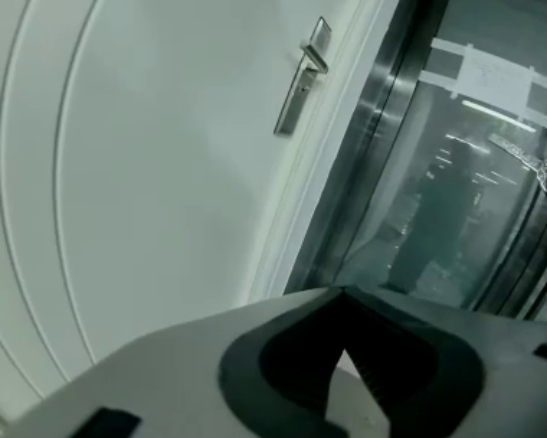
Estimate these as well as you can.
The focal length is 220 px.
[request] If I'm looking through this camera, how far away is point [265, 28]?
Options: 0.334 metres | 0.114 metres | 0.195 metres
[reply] 0.334 metres
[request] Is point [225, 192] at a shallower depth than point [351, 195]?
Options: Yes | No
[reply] Yes
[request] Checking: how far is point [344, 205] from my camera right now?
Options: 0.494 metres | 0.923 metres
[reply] 0.923 metres
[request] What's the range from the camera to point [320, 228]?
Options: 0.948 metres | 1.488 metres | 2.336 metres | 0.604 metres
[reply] 0.948 metres
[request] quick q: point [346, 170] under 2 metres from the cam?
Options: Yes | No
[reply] Yes
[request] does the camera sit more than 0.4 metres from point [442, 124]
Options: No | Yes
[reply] Yes
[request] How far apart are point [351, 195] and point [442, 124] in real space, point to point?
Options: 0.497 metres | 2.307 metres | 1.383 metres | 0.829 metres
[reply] 0.497 metres
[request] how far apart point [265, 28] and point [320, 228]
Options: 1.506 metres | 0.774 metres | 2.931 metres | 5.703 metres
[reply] 0.774 metres
